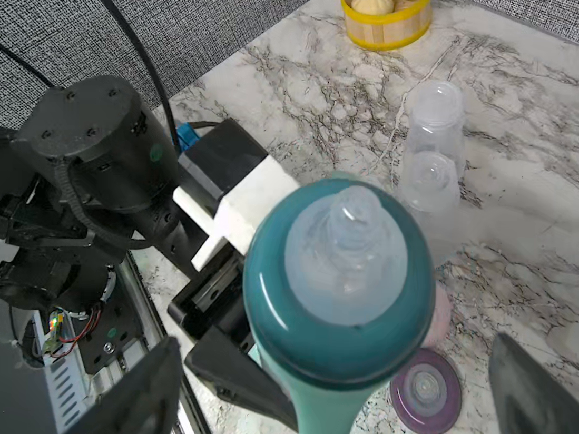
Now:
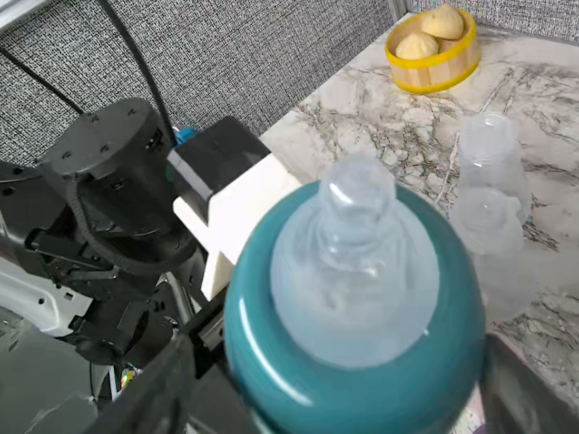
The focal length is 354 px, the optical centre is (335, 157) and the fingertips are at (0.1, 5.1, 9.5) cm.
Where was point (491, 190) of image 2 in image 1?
[438, 155]
